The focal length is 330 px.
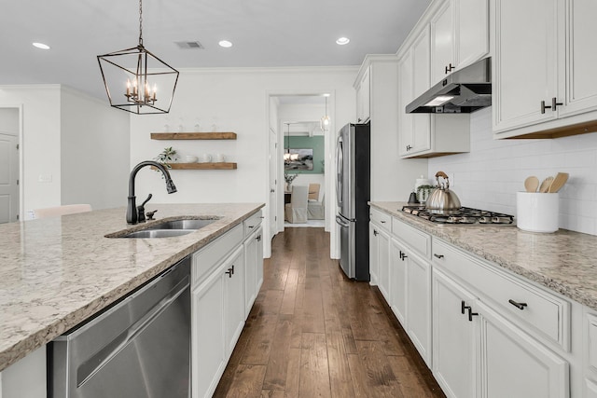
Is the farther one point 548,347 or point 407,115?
point 407,115

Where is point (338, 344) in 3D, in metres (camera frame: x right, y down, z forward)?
(0.27, 0.98, 2.25)

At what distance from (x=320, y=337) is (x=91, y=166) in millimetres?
6275

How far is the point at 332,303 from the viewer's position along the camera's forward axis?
3008mm

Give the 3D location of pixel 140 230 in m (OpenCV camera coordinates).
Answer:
(-0.86, 0.17, 1.81)

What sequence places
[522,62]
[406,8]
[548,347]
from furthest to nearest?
1. [406,8]
2. [522,62]
3. [548,347]

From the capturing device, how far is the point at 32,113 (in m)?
5.68

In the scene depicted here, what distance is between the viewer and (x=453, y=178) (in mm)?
2941

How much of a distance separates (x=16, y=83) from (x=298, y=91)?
4777 millimetres

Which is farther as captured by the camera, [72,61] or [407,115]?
[72,61]

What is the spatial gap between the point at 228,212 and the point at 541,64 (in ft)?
6.42

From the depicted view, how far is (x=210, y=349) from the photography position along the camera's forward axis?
154cm

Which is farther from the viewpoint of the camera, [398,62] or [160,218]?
[398,62]

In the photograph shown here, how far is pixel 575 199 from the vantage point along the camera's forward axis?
1578 millimetres

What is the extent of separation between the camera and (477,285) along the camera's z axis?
1.26m

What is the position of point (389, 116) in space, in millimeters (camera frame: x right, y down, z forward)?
(976, -881, 3582)

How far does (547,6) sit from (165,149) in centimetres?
445

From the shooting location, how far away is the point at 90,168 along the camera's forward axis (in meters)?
6.62

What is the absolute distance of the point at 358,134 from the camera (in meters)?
3.62

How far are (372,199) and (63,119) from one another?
18.1 feet

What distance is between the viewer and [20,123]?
18.6 ft

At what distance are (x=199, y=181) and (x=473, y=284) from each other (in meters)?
4.13

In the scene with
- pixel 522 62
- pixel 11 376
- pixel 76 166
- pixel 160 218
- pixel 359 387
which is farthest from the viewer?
pixel 76 166
